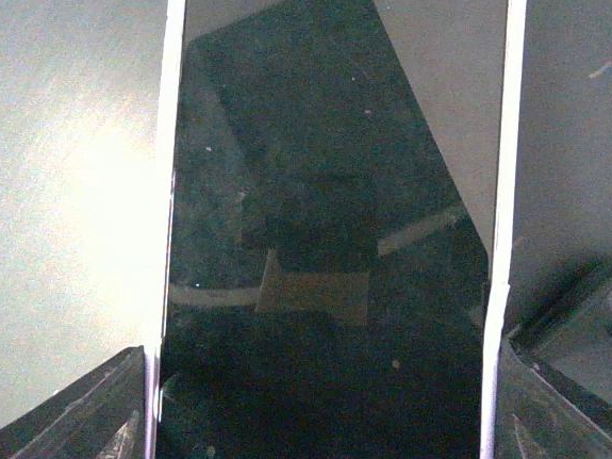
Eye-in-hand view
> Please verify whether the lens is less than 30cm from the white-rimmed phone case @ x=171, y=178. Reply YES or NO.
YES
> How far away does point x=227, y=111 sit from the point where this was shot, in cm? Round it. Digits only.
15
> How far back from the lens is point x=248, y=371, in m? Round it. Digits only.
0.15
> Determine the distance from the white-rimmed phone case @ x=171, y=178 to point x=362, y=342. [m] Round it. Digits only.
0.09
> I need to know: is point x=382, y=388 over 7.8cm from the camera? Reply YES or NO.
YES
